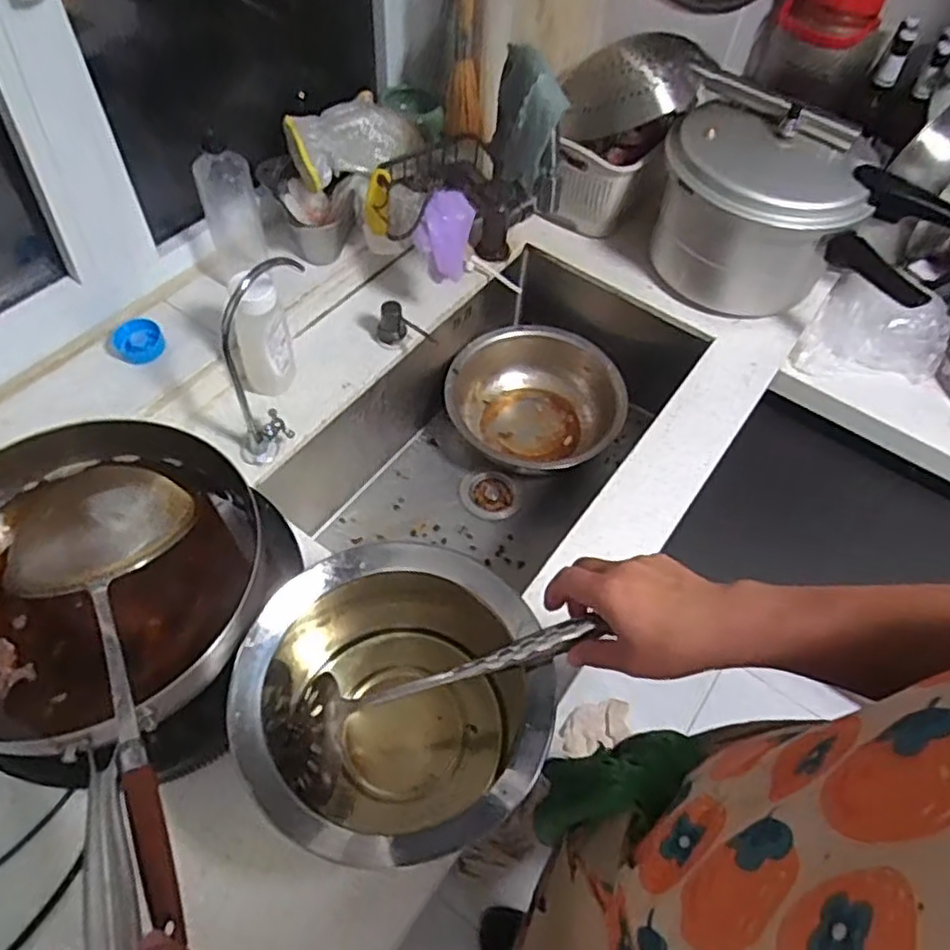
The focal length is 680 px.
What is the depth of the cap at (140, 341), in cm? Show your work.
Edge pixels: (107, 343), (166, 343)
Real size ≈ 7.7 cm
Size in pixels = 166 − 107 = 59 px
Depth = focal length × real size ÷ size in pixels = 680 × 7.7 ÷ 59 = 88.7 cm
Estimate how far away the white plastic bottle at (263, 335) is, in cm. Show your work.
Edge pixels: (258, 278), (279, 396)
Real size ≈ 15.4 cm
Size in pixels = √((279 − 258)² + (396 − 278)²) = 120 px
Depth = focal length × real size ÷ size in pixels = 680 × 15.4 ÷ 120 = 87.3 cm
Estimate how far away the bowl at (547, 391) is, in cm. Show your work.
Edge pixels: (443, 399), (628, 399)
Real size ≈ 32.4 cm
Size in pixels = 628 − 443 = 185 px
Depth = focal length × real size ÷ size in pixels = 680 × 32.4 ÷ 185 = 119.1 cm
